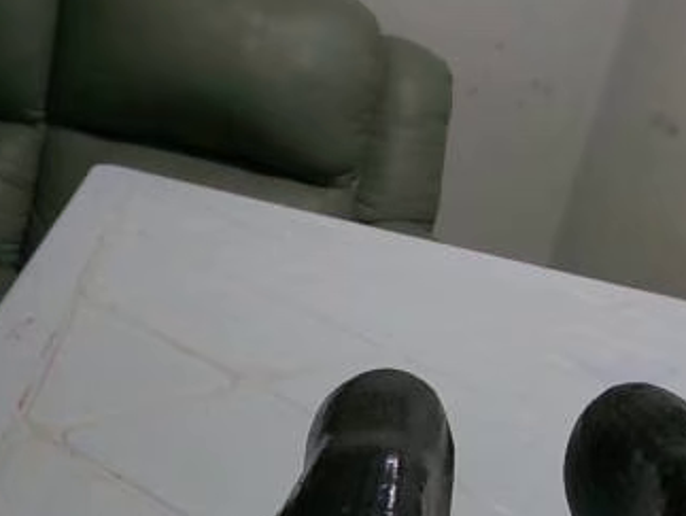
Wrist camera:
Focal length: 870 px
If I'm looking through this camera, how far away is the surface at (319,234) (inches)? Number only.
29.7

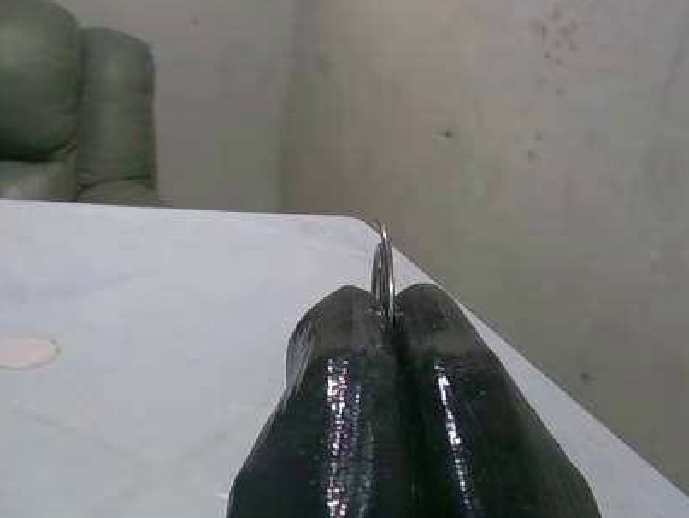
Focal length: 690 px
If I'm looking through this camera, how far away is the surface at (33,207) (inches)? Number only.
34.2

